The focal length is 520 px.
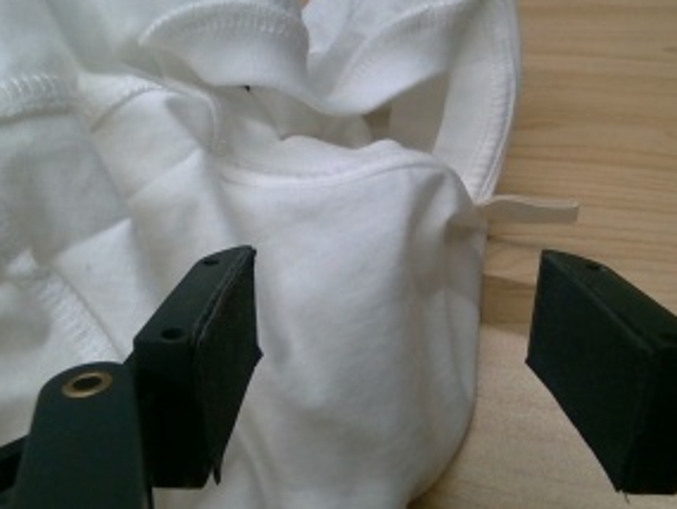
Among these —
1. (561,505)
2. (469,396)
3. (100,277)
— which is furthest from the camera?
(469,396)

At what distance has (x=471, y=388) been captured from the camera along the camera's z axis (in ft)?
0.54

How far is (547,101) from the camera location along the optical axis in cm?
24.2

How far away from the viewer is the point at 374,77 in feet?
0.54

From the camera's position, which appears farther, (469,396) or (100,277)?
(469,396)

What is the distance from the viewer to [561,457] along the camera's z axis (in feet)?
0.49

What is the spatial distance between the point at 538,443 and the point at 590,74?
0.18 meters

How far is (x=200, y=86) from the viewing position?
0.15m

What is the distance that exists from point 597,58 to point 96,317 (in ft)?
0.83

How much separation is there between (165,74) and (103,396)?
111 millimetres

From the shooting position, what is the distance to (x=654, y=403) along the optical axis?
0.07 metres

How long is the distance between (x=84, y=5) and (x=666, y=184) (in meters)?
0.21

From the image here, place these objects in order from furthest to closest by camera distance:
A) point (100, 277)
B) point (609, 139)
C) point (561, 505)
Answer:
point (609, 139) → point (561, 505) → point (100, 277)

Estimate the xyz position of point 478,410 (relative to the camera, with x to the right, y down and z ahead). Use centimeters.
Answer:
(4.4, 4.9, 16.3)

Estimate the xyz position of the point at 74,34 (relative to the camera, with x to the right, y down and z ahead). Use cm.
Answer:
(-7.8, -6.5, 15.3)

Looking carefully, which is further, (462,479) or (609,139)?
(609,139)

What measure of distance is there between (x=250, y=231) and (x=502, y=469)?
0.10 m

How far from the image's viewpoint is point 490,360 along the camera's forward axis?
0.17 m

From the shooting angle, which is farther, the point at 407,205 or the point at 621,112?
the point at 621,112

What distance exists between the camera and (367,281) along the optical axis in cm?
12.8

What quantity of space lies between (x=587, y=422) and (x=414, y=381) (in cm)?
5.4

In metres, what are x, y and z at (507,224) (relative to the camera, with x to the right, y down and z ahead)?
(0.067, -0.012, 0.203)

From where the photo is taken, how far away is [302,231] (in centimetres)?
13.8
